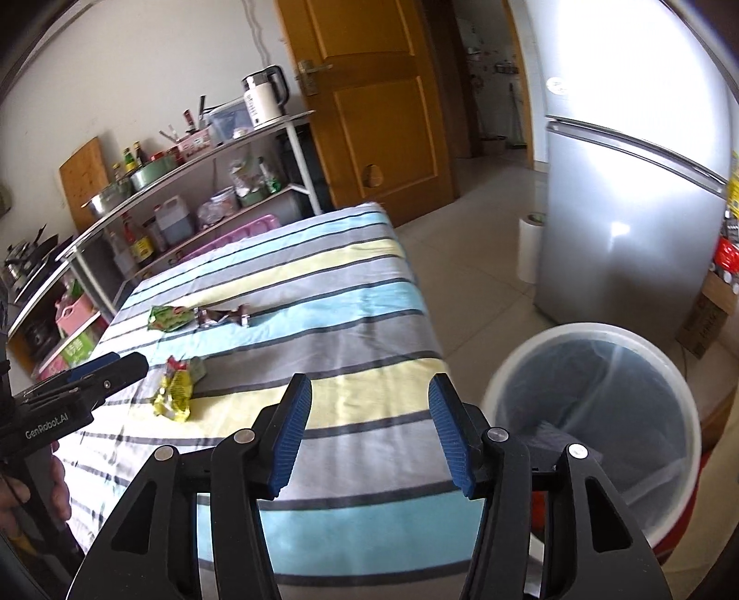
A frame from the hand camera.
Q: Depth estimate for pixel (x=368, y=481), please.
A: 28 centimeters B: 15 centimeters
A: B: 15 centimeters
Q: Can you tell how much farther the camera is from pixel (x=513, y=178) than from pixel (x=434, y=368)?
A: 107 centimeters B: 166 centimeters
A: B: 166 centimeters
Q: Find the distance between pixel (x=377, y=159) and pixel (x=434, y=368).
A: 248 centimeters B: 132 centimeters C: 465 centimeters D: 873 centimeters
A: B: 132 centimeters
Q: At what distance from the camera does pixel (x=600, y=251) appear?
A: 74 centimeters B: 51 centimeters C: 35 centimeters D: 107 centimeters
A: B: 51 centimeters
